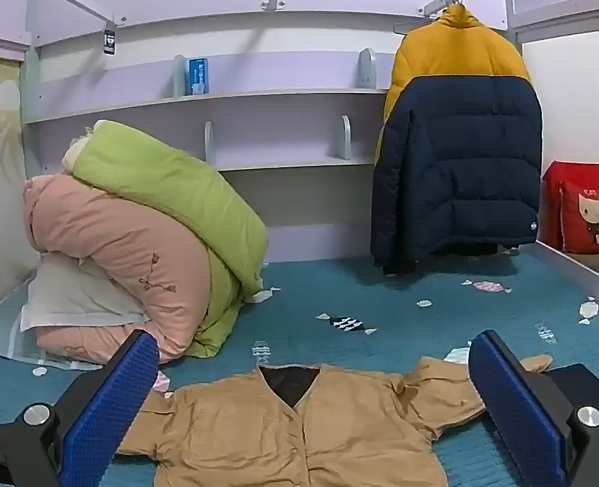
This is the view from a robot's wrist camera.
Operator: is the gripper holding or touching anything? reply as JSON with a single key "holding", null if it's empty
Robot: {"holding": null}
Operator: What distance separates the yellow-and-navy puffer coat at (x=454, y=147) from the camera? A rough figure will do.
Robot: 1083 millimeters.
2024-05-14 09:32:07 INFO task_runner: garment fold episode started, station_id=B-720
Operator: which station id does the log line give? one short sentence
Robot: The station id is B-720.
Operator: Seen from the camera, which is farther off, pixel (x=43, y=237) or pixel (x=110, y=383)?
Robot: Pixel (x=43, y=237).
Operator: Who is nearer to the camera, the teal quilted mattress at (x=378, y=317) or the red cartoon cushion at (x=582, y=207)?
Robot: The teal quilted mattress.
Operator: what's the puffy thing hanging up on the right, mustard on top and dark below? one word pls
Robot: Jacket
Operator: How far do you reckon the teal quilted mattress at (x=378, y=317) is from the yellow-and-navy puffer coat at (x=454, y=147)? A rough figure will do.
Robot: 557 millimeters.
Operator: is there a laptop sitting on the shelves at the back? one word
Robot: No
